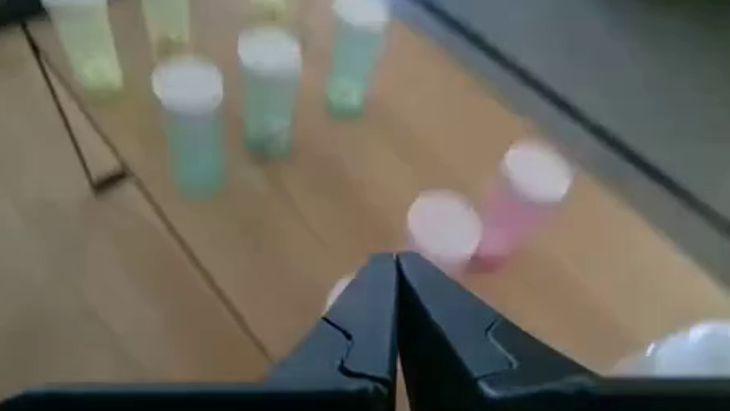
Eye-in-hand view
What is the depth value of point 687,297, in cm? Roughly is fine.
roughly 26cm
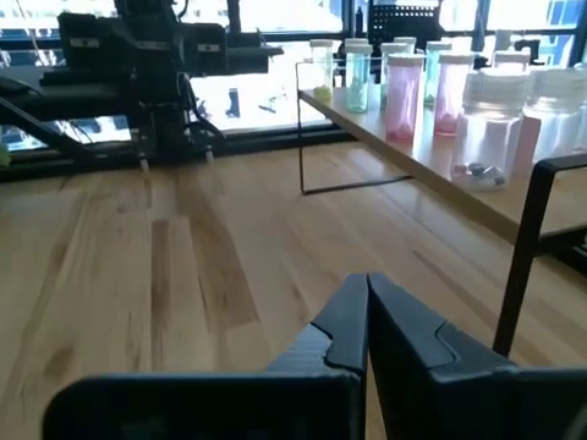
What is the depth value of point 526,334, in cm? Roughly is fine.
roughly 31cm
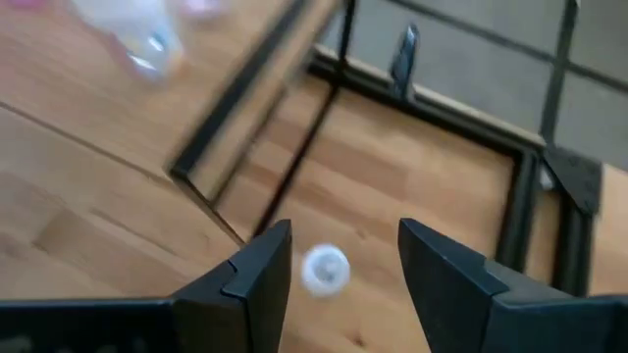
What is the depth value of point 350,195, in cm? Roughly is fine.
roughly 32cm
